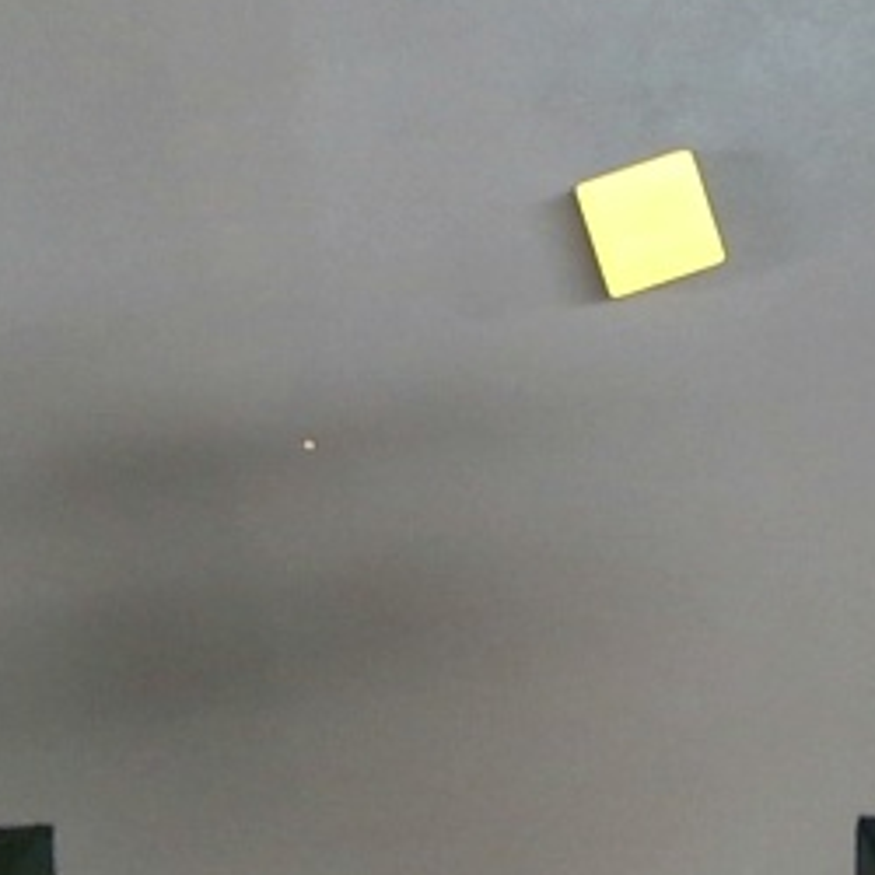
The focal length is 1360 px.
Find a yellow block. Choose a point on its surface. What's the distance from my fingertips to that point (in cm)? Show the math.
Where the fingertips would meet: at (458, 845), depth ≈ 16.4 cm
Yellow block: at (652, 225), depth ≈ 55.3 cm
Ahead = object depth − fingertip depth = 55.3 − 16.4 = 38.9 cm
Right of the fingertips ≈ 5.4 cm
Down from the fingertips ≈ -11.1 cm
Straight-line distance = √(ahead² + right² + down²) = √(38.9² + 5.4² + (-11.1)²) = 40.8 cm
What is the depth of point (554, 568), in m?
0.616
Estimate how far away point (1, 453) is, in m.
0.616
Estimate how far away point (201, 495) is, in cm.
61.6
